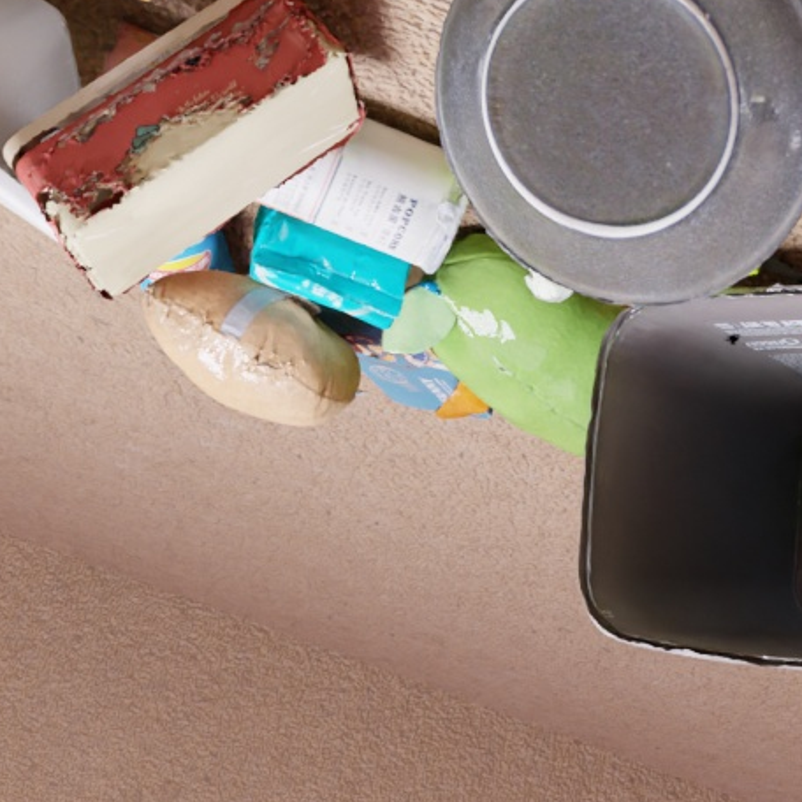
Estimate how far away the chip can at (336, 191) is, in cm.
90.5
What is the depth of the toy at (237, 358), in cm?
104.7
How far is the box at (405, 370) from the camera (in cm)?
112.9
